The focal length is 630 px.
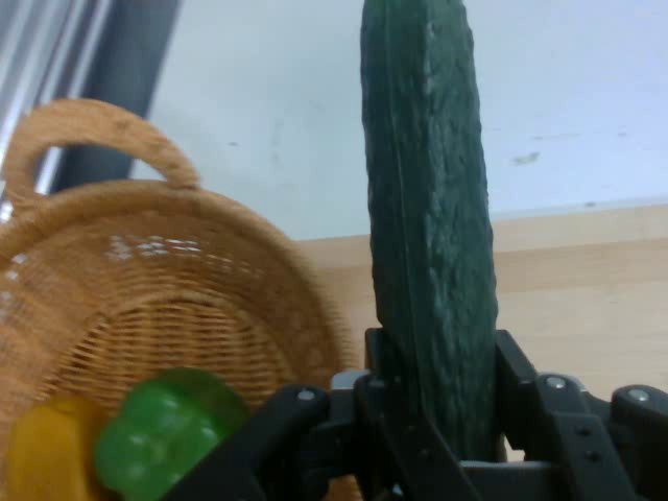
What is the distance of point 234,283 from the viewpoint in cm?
37.0

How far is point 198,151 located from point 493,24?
216mm

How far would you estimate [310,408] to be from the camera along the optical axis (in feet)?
0.421

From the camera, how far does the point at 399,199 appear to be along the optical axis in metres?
0.154

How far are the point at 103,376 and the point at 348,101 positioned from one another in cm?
23.3

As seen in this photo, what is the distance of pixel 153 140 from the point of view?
0.306 meters

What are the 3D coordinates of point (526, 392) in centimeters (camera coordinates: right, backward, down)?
(4.2, -14.1, 3.2)

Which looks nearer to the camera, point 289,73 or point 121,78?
point 289,73

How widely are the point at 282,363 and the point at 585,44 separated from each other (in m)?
0.274

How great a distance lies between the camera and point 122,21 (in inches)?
29.19

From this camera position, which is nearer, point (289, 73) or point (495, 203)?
point (495, 203)

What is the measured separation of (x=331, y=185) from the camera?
1.340 feet

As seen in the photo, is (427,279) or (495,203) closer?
(427,279)

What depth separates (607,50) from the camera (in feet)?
1.307

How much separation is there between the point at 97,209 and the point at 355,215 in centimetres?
15.1

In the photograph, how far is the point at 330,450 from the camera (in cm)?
13.2

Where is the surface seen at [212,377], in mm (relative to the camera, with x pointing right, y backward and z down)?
(-62, -320, 65)
